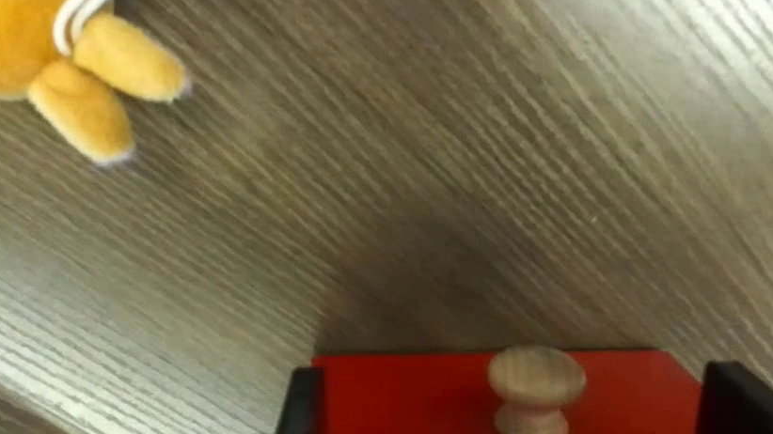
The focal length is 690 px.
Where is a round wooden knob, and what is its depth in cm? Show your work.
Position in the image: (535, 376)
Endpoints: (499, 396), (578, 396)
Span in the image = 578 - 499 = 79 px
Physical span ≈ 2.0 cm
Distance from the camera = focal length * physical span / span in the image = 690 * 2.0 / 79 = 17.5 cm
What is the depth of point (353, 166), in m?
0.195
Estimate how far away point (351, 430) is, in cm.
17.9
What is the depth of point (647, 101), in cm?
19.1
